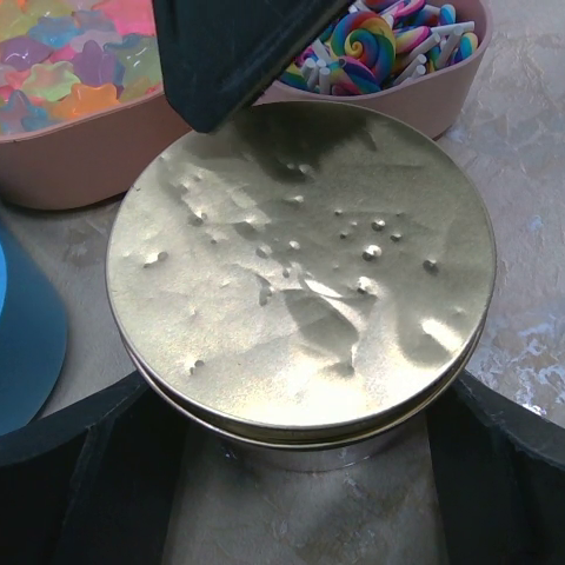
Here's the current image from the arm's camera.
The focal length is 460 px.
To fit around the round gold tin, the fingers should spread 7.9 centimetres.
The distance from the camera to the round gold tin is 9.1 centimetres.
